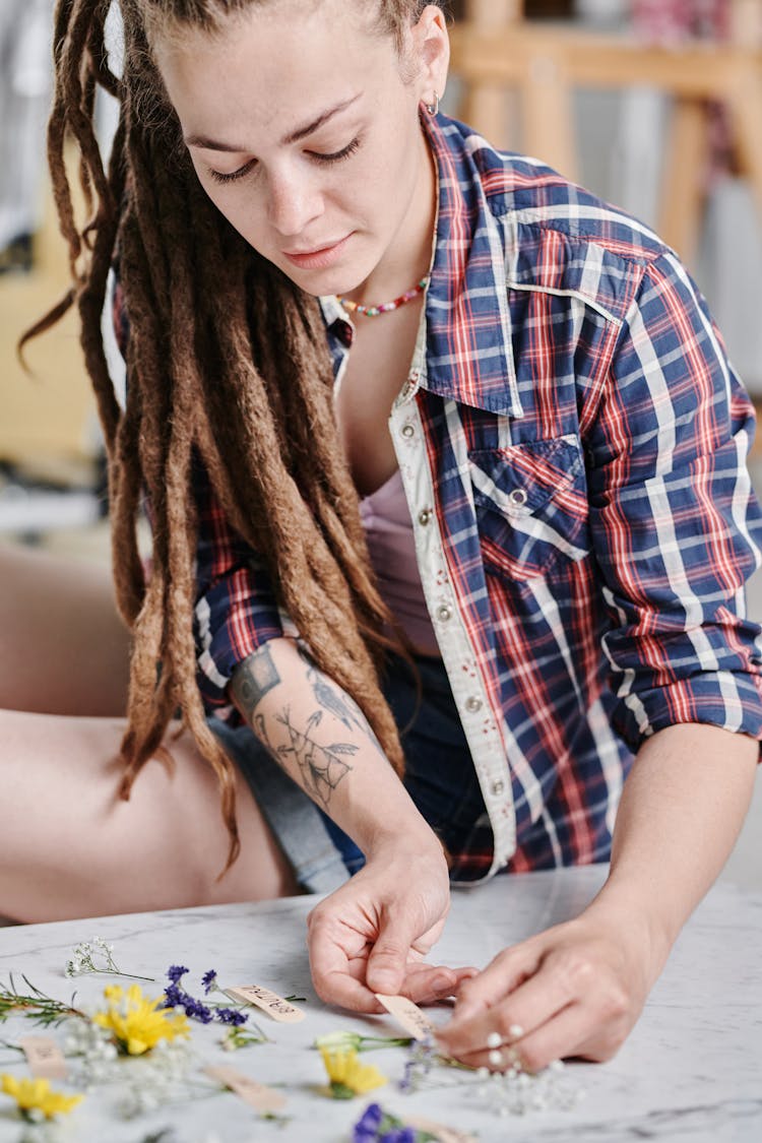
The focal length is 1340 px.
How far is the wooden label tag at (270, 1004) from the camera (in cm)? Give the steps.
Opposite edges: (236, 986), (301, 1020)
Actual size ≈ 5.3 cm
Apparent size = √((301 − 236)² + (1020 − 986)²) = 73 px
Depth = focal length × actual size / apparent size = 1340 × 5.3 / 73 = 97.3 cm
